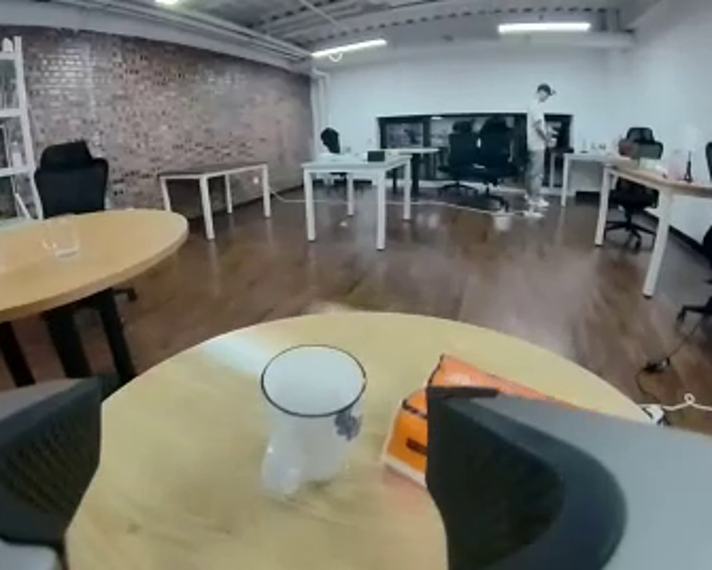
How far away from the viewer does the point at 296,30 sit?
3665 mm

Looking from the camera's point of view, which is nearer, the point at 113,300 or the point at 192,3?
the point at 113,300

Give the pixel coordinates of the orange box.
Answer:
[419,411]

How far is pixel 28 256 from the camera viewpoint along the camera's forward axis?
0.557 meters

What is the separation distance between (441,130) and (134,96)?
459.7cm

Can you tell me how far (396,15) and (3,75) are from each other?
15.113 feet

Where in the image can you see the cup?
[309, 411]

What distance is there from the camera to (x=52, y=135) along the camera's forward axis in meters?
1.715

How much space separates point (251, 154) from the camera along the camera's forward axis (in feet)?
14.564

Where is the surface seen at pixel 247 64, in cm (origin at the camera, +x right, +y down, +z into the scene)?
(-148.1, -332.8, 392.3)

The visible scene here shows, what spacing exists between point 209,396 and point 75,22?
11.488 feet

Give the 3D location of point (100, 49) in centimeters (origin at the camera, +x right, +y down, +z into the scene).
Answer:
(-233.8, -224.9, 187.9)

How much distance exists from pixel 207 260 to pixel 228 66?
9.859 feet

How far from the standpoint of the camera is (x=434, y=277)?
2.479 metres

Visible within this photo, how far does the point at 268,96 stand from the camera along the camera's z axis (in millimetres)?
4560

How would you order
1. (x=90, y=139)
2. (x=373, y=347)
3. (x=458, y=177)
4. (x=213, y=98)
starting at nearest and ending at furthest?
(x=373, y=347) < (x=90, y=139) < (x=213, y=98) < (x=458, y=177)

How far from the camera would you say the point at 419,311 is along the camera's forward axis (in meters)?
2.067

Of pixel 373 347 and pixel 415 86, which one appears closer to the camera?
pixel 373 347

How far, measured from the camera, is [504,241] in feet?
10.302
